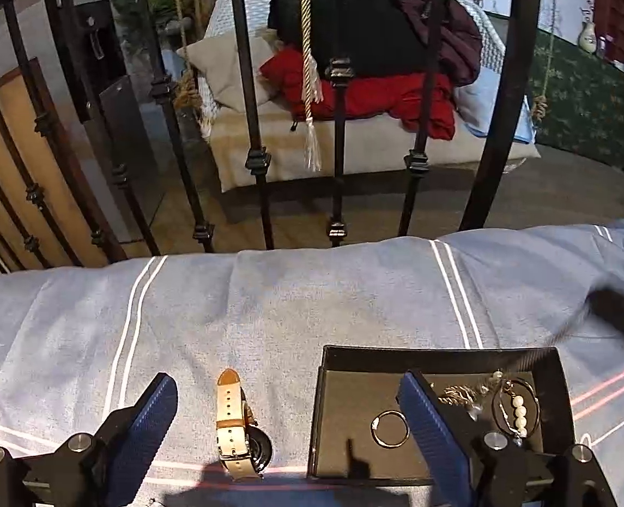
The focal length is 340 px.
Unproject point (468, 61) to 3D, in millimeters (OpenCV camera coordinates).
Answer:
(544, -665, 921)

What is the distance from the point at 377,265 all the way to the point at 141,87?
5.631ft

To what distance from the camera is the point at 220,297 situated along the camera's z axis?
0.970ft

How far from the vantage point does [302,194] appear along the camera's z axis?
3.941 ft

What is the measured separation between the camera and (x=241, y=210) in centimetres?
117.2

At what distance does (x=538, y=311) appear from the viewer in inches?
10.67

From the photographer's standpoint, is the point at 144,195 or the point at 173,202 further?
the point at 173,202

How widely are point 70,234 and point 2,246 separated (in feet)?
0.912

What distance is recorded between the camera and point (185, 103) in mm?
814

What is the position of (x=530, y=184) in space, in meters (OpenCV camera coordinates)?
(1.054, -0.353, 1.342)

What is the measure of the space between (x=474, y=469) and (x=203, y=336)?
24.3 centimetres

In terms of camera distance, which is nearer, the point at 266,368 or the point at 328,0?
the point at 266,368

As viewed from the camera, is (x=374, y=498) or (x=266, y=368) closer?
(x=374, y=498)

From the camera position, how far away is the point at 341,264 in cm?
32.2

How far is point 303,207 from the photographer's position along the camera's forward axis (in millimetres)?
1171

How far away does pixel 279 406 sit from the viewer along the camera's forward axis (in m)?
0.231

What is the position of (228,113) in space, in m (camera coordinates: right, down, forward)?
(-0.253, -0.442, 0.956)

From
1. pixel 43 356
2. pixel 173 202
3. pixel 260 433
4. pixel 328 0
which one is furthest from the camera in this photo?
pixel 173 202

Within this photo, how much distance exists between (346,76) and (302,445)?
378mm

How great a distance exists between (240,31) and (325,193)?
90.7cm

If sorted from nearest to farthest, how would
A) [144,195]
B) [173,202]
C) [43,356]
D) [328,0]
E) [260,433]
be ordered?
[260,433]
[43,356]
[328,0]
[144,195]
[173,202]

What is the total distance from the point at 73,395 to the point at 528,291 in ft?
1.452

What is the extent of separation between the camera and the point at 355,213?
1.168 metres
